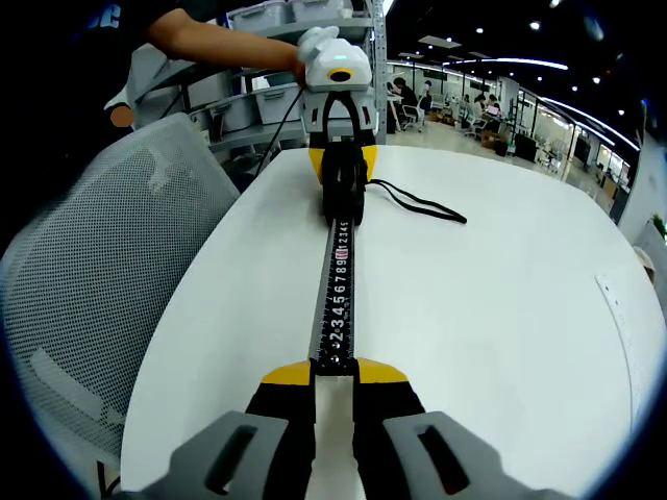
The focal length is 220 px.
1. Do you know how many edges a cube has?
12 edges
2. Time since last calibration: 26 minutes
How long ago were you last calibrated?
26 minutes ago
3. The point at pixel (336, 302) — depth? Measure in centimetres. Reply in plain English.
The depth is 15.9 cm.
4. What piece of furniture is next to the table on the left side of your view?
A grey mesh chair
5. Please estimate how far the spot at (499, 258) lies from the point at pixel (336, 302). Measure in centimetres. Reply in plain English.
Estimated: 19.4 cm.
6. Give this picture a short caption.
Measuring tape stretched across a white table
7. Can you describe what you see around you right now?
I'm looking across a white table in an open, brightly lit office, with shelves of bins behind it and people working at desks in the background. My gripper is in the foreground, and a black measuring tape runs away from it toward another device that someone has a hand on. A grey mesh chair back is on the left.
